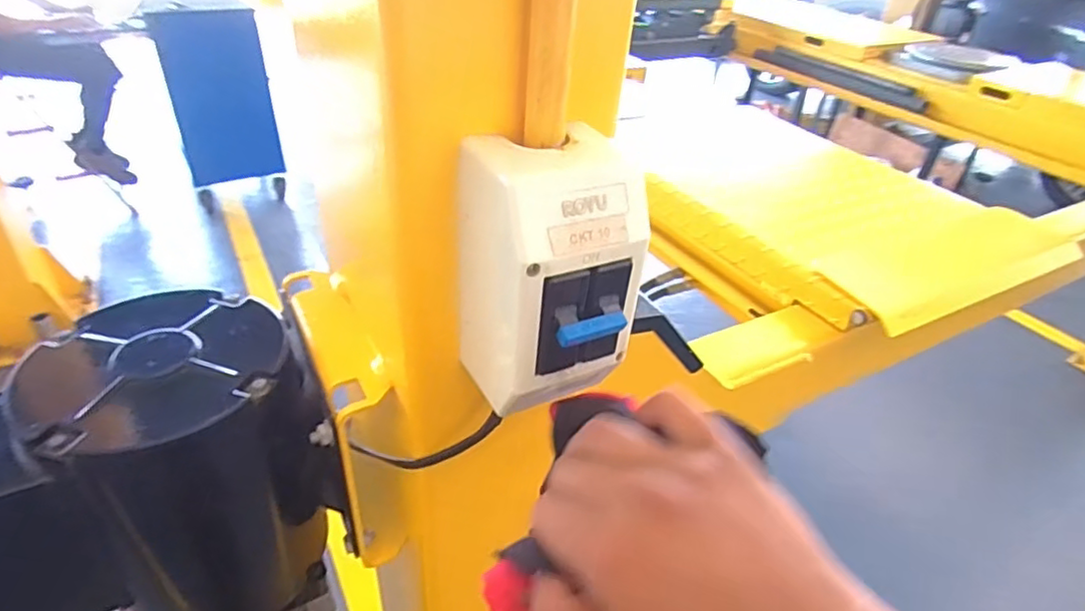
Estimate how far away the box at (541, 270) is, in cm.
30.6
